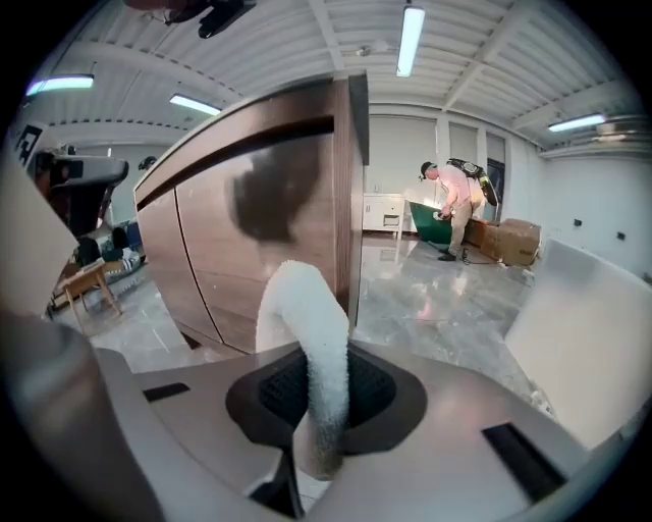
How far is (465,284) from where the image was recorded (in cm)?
118.2

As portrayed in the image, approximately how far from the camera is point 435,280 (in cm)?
130.1

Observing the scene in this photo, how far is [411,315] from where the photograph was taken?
91.4 centimetres

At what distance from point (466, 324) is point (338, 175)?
117.0 centimetres

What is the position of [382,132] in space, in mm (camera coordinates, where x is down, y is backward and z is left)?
(-2788, -2658, -1170)

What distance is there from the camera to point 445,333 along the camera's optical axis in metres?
0.722

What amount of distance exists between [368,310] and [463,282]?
1089mm

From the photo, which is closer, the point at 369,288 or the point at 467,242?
the point at 369,288

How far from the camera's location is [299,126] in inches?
6.16

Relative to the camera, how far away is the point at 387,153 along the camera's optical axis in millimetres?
2827

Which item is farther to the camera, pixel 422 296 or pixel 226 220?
pixel 422 296

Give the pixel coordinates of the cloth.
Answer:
[311, 336]

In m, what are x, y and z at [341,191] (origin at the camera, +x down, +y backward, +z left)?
(-0.085, -0.178, -0.016)

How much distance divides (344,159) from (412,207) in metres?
3.101

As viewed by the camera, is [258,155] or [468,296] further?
[468,296]

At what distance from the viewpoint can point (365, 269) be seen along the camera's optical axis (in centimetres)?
158.8

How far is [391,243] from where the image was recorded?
2524mm

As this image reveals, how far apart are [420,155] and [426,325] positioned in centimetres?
355.8
